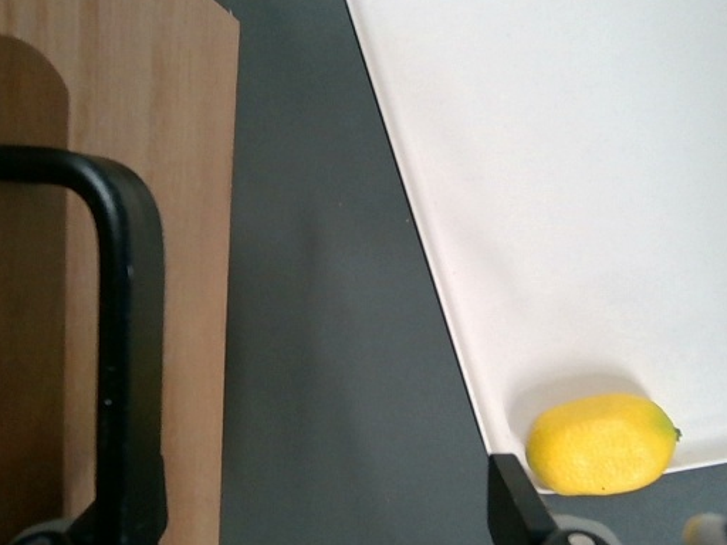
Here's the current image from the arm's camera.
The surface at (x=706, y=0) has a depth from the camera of 12.1 in.
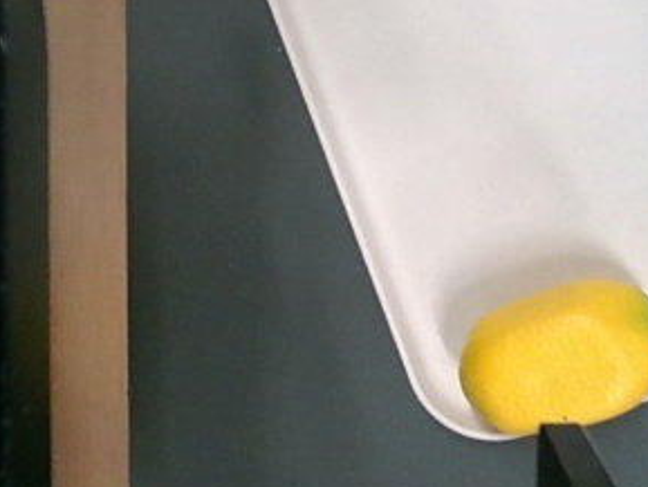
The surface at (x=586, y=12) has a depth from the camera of 13.5 in.
